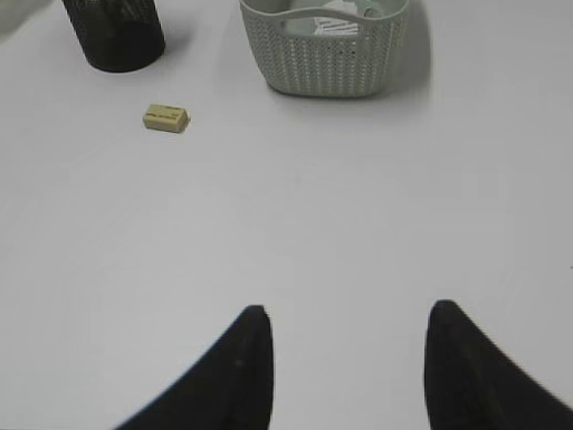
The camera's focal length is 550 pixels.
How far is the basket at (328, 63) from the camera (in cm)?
48.6
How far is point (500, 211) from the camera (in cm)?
44.5
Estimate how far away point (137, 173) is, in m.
0.460
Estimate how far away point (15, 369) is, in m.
0.356
